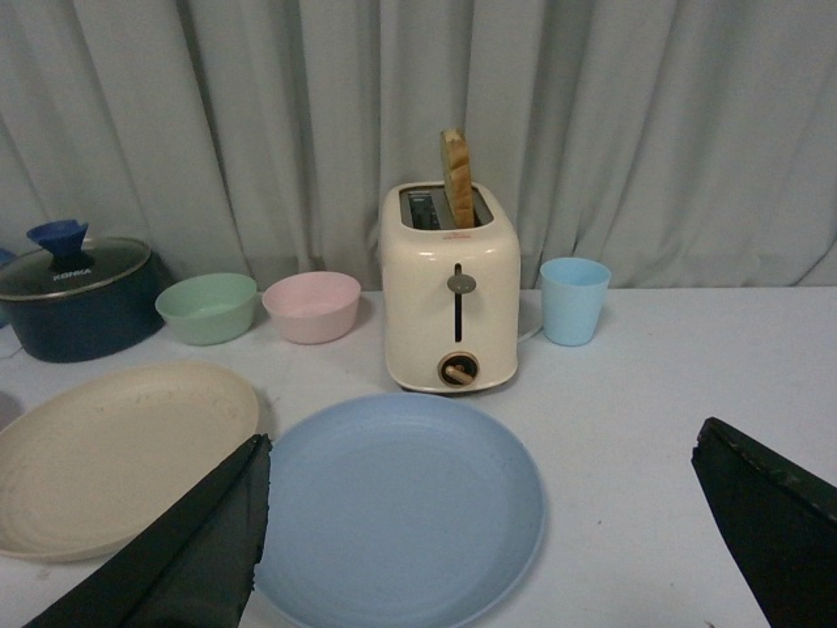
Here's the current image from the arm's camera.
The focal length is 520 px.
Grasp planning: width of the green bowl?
Roughly 4.2 inches
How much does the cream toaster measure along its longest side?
Roughly 7.8 inches
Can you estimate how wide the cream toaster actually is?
Roughly 4.9 inches
